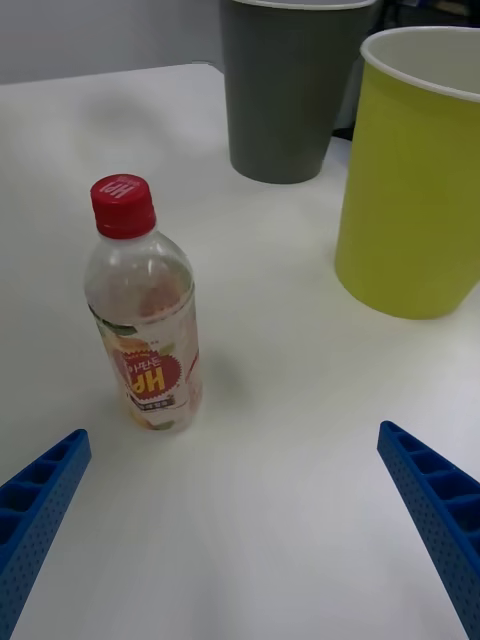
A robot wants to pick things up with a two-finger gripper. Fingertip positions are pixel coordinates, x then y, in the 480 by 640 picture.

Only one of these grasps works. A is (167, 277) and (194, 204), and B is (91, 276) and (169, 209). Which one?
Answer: B

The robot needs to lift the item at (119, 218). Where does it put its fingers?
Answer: [[67, 250], [189, 247]]

